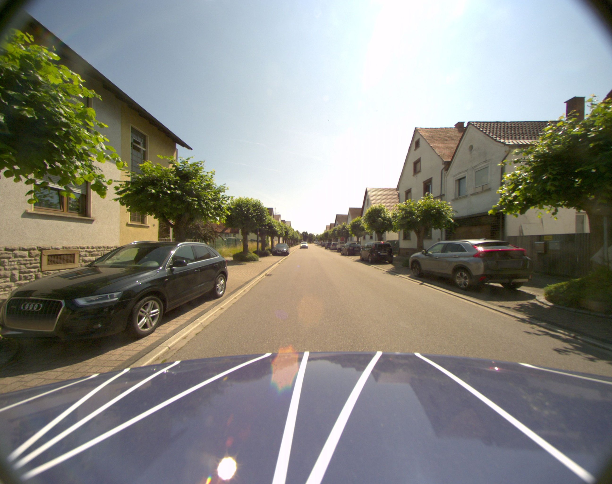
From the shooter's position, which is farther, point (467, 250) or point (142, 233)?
point (142, 233)

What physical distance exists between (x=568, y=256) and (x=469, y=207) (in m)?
5.79

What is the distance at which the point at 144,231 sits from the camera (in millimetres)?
10411

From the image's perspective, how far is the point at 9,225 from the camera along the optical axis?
5.71 metres

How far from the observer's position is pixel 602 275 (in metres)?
4.56

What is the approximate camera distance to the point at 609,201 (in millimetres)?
4425

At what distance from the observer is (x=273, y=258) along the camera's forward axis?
21284 mm

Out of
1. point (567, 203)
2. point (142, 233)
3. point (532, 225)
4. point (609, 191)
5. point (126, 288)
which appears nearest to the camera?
point (126, 288)

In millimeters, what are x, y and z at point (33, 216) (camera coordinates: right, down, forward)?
(-8048, -815, 6317)

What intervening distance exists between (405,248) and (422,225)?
11.1m

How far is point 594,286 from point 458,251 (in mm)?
3273

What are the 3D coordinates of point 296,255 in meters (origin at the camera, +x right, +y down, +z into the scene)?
(-1.26, 1.35, 26.42)

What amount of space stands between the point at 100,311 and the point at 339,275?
8756mm

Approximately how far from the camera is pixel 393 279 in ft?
32.7

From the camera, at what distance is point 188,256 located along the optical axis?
5.08m

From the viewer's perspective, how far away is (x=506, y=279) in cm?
622

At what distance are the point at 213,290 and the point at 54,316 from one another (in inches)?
124

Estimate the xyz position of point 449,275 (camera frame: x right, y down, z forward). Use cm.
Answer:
(500, 110, 755)

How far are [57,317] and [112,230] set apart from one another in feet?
25.4

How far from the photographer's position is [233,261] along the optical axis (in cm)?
1674

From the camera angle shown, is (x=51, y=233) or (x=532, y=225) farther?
(x=532, y=225)

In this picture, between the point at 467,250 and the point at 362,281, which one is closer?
the point at 467,250

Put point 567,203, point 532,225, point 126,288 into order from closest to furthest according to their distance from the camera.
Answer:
point 126,288, point 567,203, point 532,225
